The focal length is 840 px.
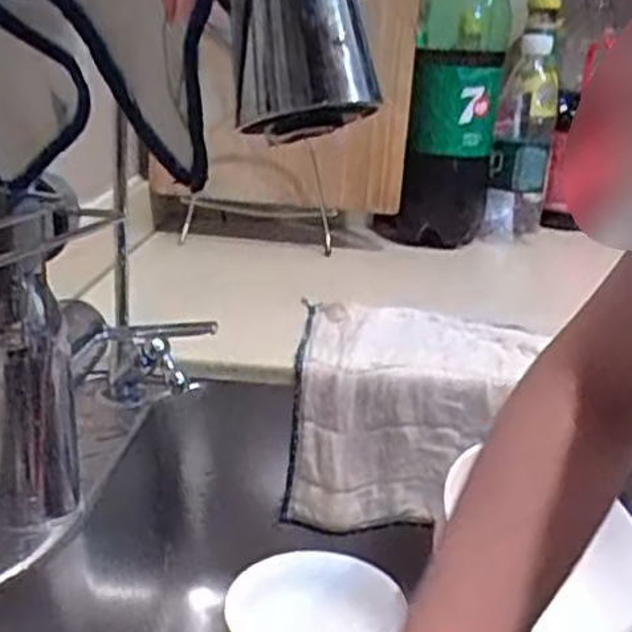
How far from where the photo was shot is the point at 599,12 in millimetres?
978

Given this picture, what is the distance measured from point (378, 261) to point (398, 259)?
28 millimetres

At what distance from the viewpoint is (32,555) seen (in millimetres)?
403

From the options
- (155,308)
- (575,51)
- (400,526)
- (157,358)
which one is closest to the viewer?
(157,358)

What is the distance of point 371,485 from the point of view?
618 millimetres

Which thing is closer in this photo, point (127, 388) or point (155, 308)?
point (127, 388)

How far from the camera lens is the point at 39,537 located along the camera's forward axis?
415mm

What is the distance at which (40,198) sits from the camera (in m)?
0.37

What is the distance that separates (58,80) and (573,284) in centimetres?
83.4

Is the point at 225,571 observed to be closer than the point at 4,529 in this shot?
No

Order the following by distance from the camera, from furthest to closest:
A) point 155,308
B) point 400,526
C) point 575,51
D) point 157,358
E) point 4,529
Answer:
point 575,51 > point 155,308 > point 400,526 > point 157,358 > point 4,529

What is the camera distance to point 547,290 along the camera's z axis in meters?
1.05

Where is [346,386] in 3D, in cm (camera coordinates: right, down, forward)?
(2.1, 5.0, 59.1)

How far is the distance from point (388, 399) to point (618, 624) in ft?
0.68

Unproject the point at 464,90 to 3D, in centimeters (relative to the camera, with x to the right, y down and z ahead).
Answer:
(14.6, -22.1, 85.2)

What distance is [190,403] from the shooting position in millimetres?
631

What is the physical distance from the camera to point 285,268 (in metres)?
0.91

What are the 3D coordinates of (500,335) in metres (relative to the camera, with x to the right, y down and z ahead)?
(0.141, 0.016, 0.649)

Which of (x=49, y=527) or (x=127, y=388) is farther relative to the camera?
(x=127, y=388)

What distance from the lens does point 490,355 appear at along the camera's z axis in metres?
0.62

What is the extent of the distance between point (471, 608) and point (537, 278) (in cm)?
71.5

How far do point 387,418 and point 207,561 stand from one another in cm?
18.3
